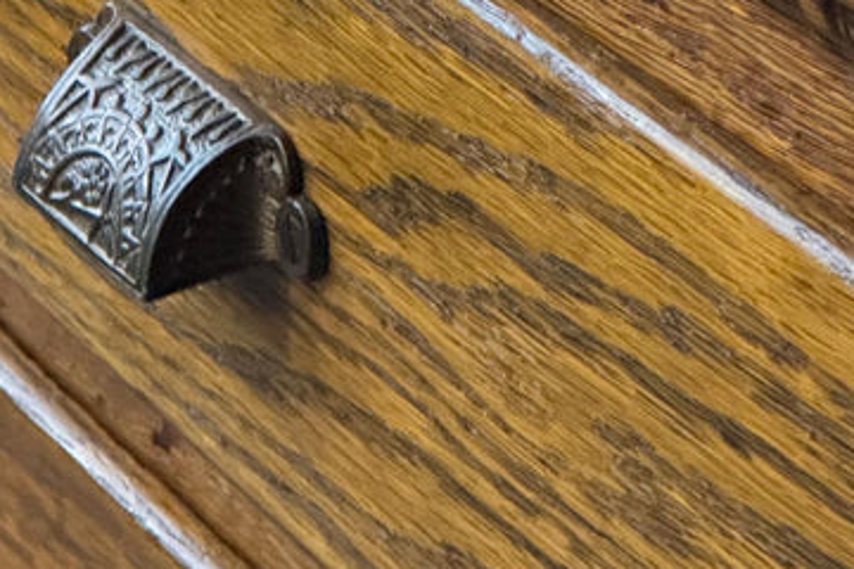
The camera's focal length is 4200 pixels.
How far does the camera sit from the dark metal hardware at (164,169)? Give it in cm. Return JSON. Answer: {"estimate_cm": 96.8}
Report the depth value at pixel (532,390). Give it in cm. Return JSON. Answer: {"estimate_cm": 92.7}
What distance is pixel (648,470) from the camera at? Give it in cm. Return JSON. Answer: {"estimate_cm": 90.7}
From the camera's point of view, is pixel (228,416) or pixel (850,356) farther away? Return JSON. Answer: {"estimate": "pixel (228,416)"}
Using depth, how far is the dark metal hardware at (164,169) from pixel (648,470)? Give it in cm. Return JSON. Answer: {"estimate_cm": 13.7}
